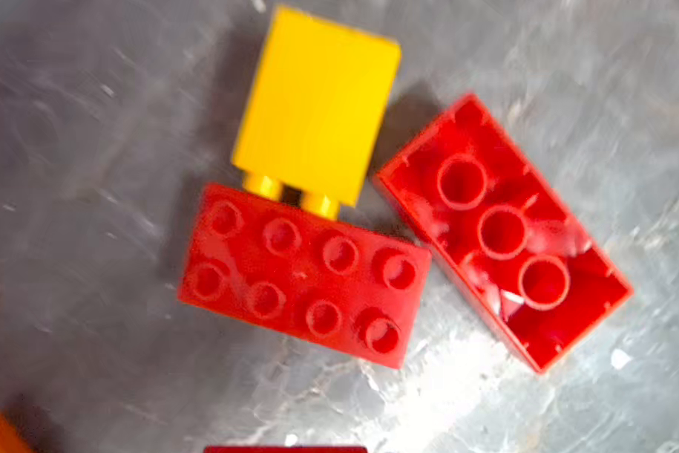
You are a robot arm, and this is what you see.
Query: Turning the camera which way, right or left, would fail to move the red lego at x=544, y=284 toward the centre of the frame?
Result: left
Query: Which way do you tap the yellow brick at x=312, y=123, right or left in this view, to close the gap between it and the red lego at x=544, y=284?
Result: right
